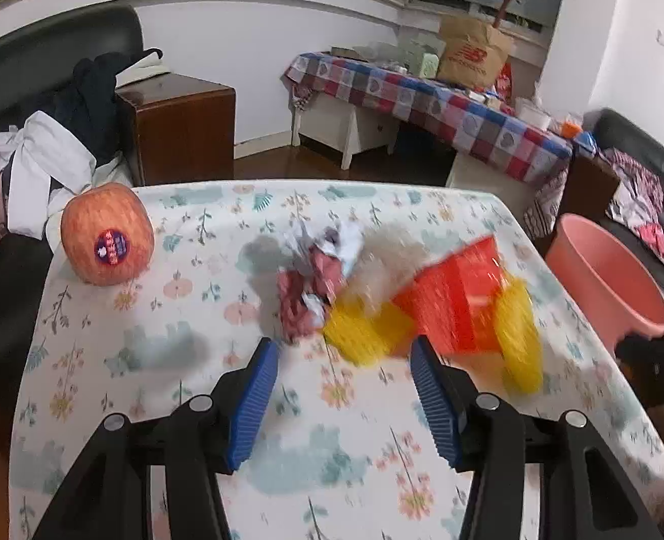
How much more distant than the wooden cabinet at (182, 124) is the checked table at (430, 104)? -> 60.9 cm
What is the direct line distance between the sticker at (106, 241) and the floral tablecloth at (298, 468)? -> 18.8 cm
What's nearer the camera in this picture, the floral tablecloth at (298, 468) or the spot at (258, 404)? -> The spot at (258, 404)
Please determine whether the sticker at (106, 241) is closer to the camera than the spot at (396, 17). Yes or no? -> Yes
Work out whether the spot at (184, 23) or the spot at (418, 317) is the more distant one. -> The spot at (184, 23)
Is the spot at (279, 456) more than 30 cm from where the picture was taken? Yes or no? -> No
